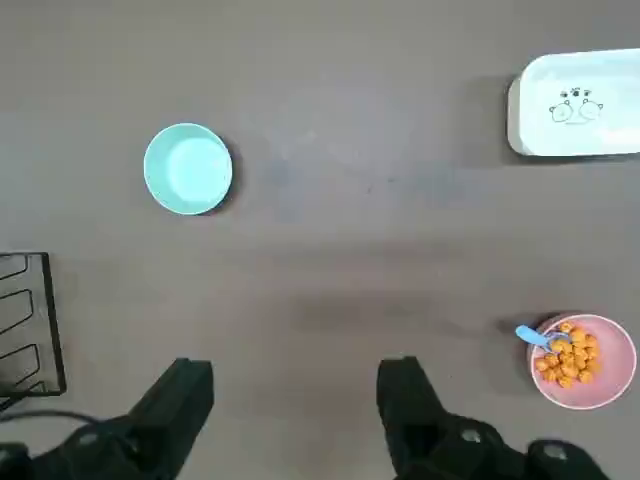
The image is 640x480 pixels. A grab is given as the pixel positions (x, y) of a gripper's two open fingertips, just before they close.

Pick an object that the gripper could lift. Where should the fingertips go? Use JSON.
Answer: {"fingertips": [[195, 145], [197, 119]]}

